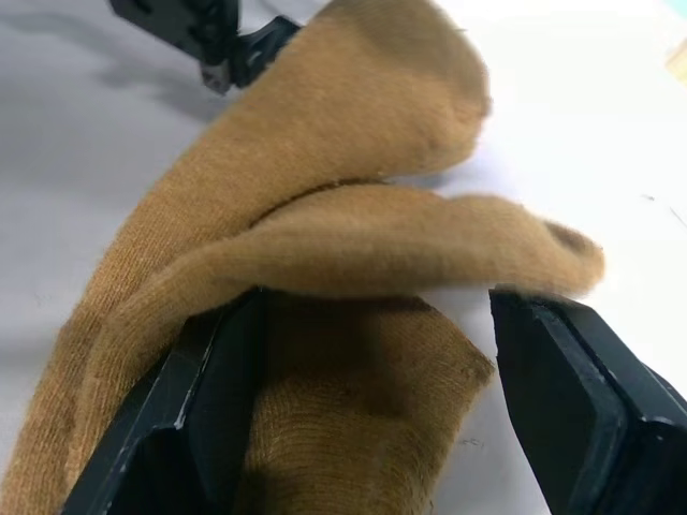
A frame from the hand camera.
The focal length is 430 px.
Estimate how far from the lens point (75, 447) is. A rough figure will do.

0.07 meters.

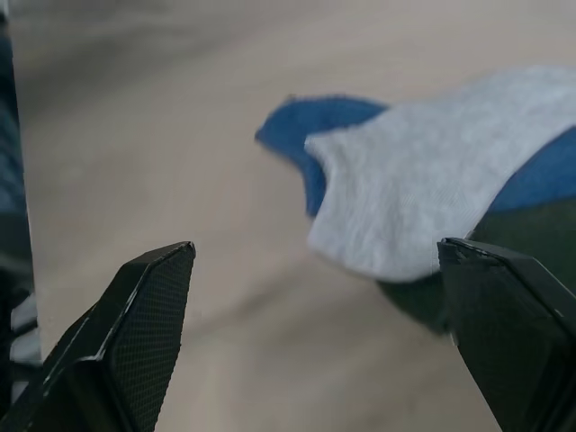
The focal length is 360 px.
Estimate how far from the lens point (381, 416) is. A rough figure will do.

0.10 meters.

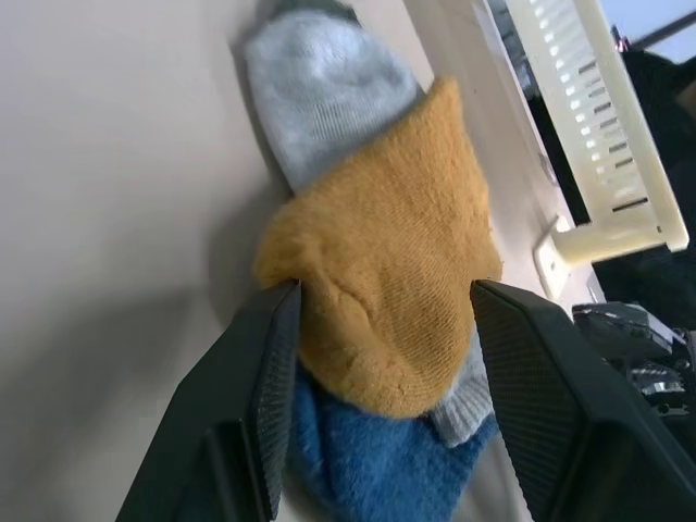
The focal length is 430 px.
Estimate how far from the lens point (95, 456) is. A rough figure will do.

0.08 meters.

